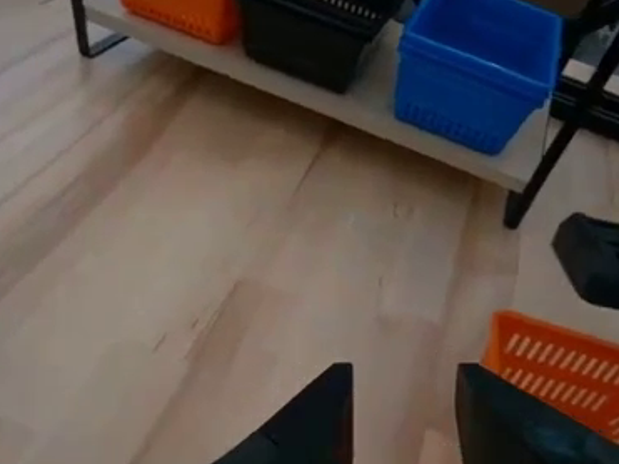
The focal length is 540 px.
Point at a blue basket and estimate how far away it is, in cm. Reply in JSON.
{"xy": [452, 102], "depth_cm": 40.9}
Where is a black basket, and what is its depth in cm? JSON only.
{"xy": [312, 30], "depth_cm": 40.3}
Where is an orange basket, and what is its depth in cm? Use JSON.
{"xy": [576, 369], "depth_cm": 32.9}
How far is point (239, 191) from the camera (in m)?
0.408
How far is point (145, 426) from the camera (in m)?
0.277
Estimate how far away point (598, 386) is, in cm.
33.5
